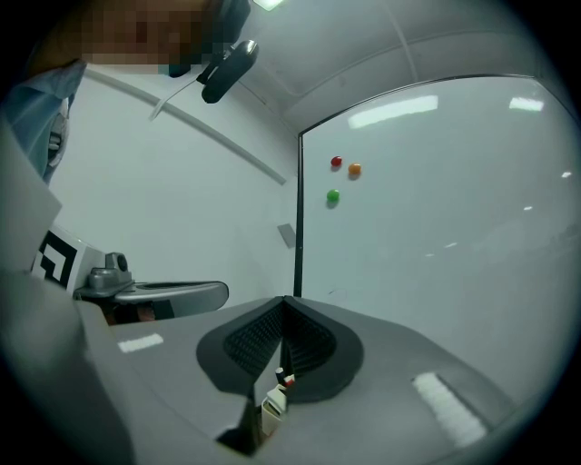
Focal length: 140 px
- I'd like the distance from the camera to the spot at pixel (x=398, y=298). Measure in cm. Answer in a sentence.
- In camera coordinates, the spot at pixel (x=398, y=298) has a depth of 16.5 centimeters.
- Of the spot at pixel (x=347, y=252) and the spot at pixel (x=279, y=237), which is a longer way from the camera? Answer in a sentence.
- Of the spot at pixel (x=347, y=252) and the spot at pixel (x=279, y=237), the one farther from the camera is the spot at pixel (x=279, y=237).
- What's the z-distance of the spot at pixel (x=231, y=117) from the camera (cm)? Answer in a sentence.
- The picture puts the spot at pixel (x=231, y=117) at a depth of 95.5 centimeters.
- Which sits in front relative to the camera, the spot at pixel (x=388, y=228) or the spot at pixel (x=178, y=286)? Answer in a sentence.
- Of the spot at pixel (x=388, y=228) and the spot at pixel (x=178, y=286), the camera is closer to the spot at pixel (x=178, y=286).
- Could you estimate how far the spot at pixel (x=409, y=289) is from the camera (cm)? Answer in a sentence.
- From the viewpoint of this photo, the spot at pixel (x=409, y=289) is 15.8 centimeters away.
- How far from the spot at pixel (x=231, y=117) is the spot at pixel (x=388, y=228) (cm)? Answer in a sentence.
- The real-world distance between the spot at pixel (x=388, y=228) and the spot at pixel (x=231, y=117) is approximately 141.8 centimeters.
